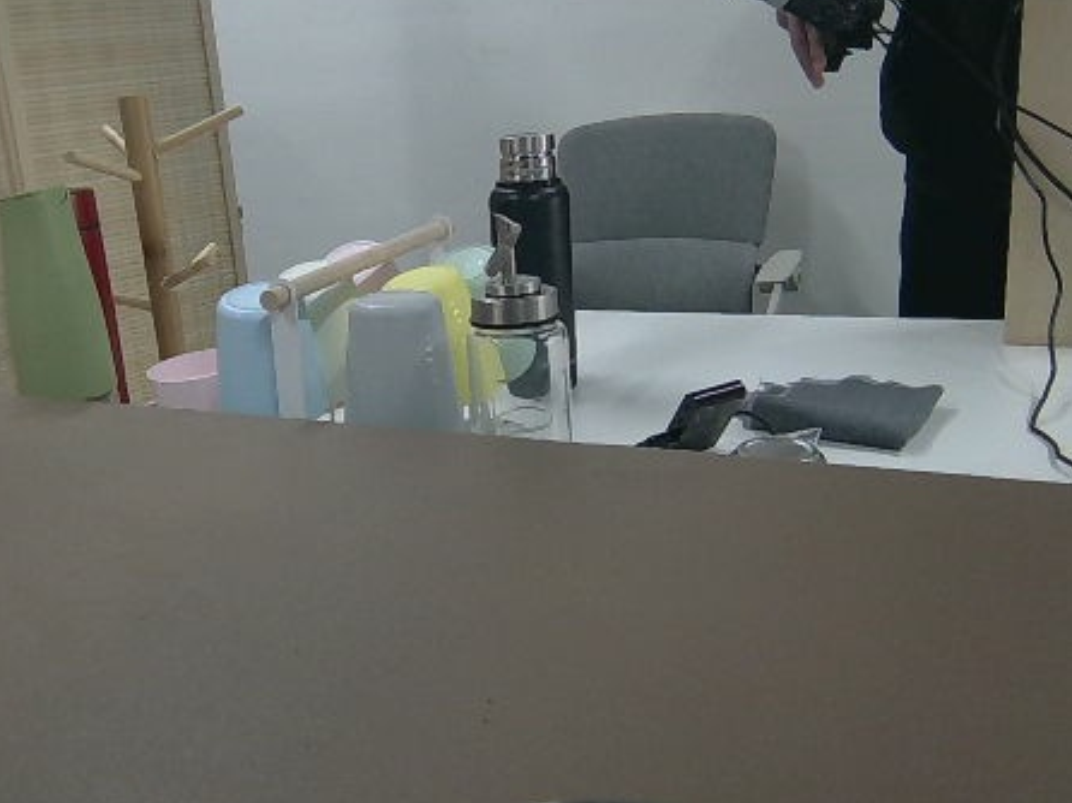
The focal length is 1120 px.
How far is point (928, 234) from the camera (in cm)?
131.9
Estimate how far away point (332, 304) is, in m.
0.728
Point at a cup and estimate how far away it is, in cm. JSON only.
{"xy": [402, 388], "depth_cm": 67.0}
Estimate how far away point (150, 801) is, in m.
0.325
